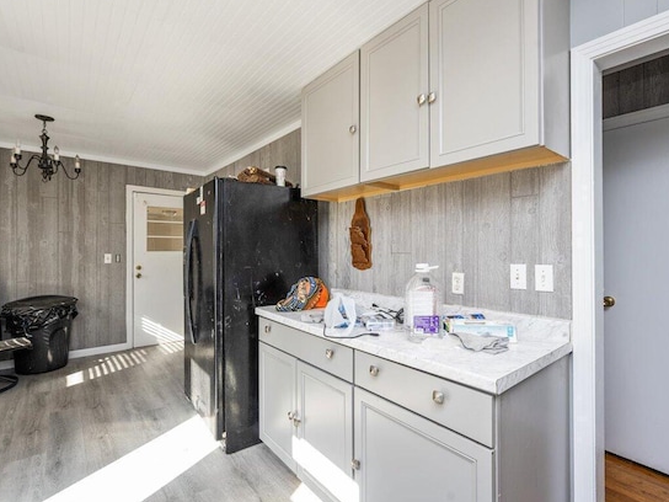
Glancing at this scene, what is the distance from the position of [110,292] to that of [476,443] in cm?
469

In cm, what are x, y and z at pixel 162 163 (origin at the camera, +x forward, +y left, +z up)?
(471, 224, 115)

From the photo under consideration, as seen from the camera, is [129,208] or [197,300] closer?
[197,300]

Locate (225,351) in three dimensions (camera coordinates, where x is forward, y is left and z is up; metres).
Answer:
(2.29, 0.69, -0.64)

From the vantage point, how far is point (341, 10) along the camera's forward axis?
1.73 metres

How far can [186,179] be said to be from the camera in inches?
200

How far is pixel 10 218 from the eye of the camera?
387cm

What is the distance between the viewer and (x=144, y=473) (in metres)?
2.07

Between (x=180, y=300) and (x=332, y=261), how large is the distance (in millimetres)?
3130

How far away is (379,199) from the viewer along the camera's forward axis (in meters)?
2.35

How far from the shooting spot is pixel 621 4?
4.34 ft

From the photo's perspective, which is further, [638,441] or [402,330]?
[638,441]

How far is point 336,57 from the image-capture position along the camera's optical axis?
6.97 ft

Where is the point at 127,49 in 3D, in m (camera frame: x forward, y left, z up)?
(2.09, 1.21, 1.17)

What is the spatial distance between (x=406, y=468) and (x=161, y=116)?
3.18 metres

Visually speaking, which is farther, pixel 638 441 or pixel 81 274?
pixel 81 274

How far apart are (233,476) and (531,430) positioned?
5.35 ft

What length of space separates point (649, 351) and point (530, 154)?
4.96ft

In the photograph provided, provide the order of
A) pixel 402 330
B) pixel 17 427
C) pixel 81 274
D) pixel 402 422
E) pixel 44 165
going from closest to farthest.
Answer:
pixel 402 422, pixel 402 330, pixel 17 427, pixel 44 165, pixel 81 274

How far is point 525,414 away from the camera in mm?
1173

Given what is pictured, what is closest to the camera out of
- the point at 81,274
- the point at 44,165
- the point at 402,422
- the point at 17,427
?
the point at 402,422

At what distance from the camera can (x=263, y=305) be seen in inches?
95.1

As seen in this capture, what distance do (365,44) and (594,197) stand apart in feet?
4.46
